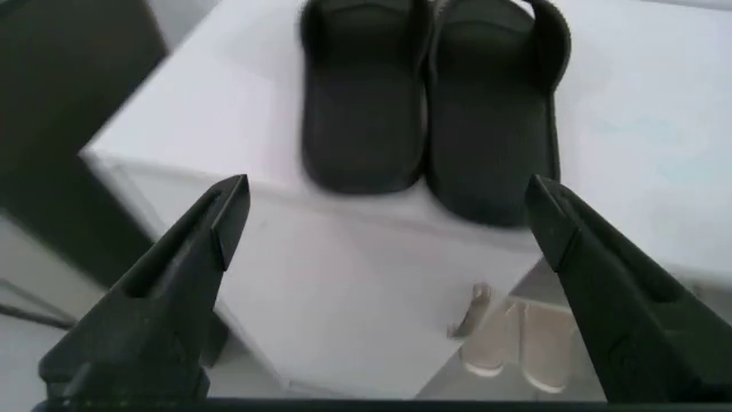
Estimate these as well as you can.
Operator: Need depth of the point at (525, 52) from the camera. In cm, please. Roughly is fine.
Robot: 30 cm
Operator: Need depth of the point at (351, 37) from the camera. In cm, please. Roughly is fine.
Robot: 31 cm
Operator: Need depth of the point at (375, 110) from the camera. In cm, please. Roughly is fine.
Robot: 28 cm
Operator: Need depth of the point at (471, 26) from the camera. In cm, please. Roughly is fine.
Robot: 31 cm
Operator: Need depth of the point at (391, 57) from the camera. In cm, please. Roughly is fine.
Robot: 31 cm
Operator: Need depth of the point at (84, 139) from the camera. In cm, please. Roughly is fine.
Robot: 47 cm
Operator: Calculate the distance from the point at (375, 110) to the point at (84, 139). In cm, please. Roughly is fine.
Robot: 41 cm
